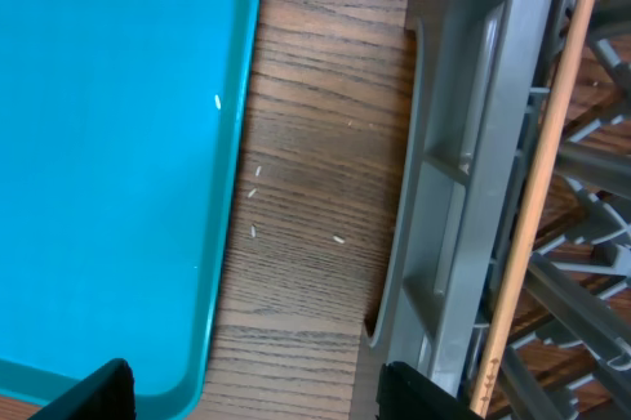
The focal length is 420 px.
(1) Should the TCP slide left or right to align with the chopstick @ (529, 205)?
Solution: right
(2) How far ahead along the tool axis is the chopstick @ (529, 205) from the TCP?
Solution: approx. 3.0cm
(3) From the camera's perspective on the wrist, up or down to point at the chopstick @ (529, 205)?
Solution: up
